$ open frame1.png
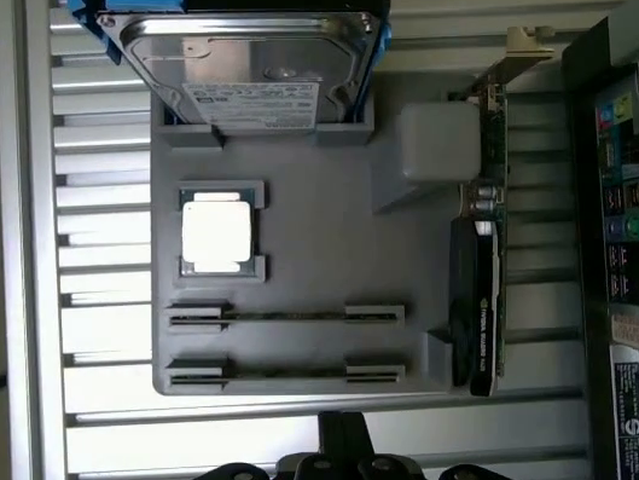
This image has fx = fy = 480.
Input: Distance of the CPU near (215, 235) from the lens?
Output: 0.293 metres.
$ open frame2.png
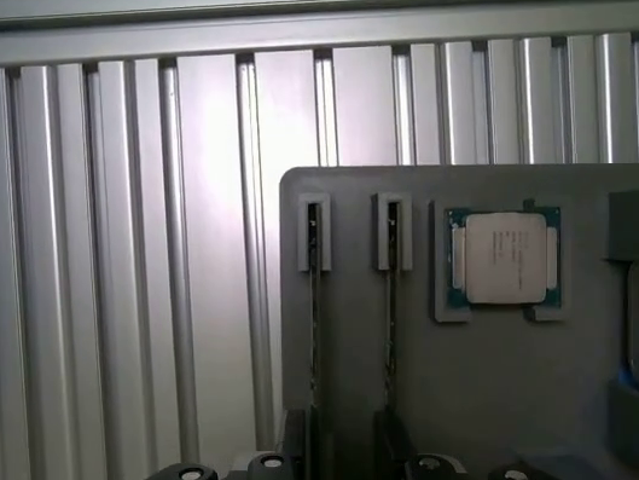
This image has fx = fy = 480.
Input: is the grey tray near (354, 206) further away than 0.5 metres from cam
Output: No.
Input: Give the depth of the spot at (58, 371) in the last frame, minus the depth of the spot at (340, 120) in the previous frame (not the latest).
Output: -0.037 metres.
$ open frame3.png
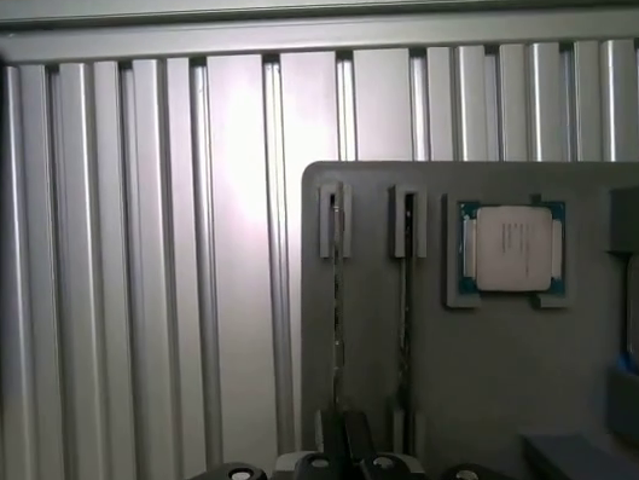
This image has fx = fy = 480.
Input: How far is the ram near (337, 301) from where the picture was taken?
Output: 0.246 metres.
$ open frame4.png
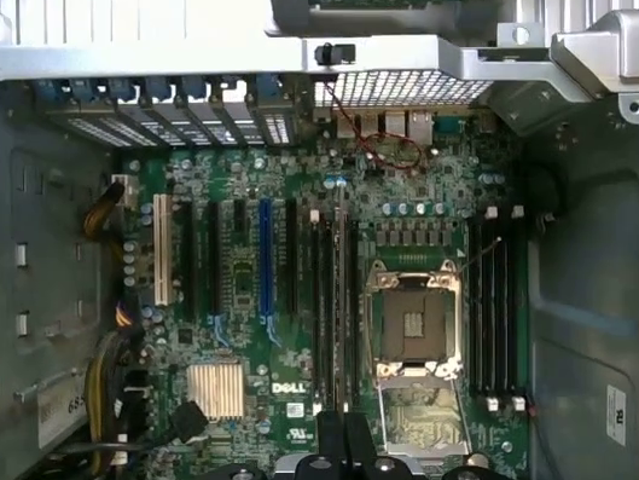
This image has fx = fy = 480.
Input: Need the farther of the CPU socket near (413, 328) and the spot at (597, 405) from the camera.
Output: The CPU socket near (413, 328).
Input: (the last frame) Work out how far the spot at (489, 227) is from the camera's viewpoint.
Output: 0.378 metres.
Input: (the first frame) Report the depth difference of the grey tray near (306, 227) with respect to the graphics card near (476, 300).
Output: 0.070 metres.
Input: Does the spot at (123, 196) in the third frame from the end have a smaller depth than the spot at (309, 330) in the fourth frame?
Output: Yes.
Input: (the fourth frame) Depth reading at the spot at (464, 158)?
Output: 0.384 metres.
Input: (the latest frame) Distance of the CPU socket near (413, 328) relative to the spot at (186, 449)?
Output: 0.208 metres.
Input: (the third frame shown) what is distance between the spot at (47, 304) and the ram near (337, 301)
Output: 0.159 metres.
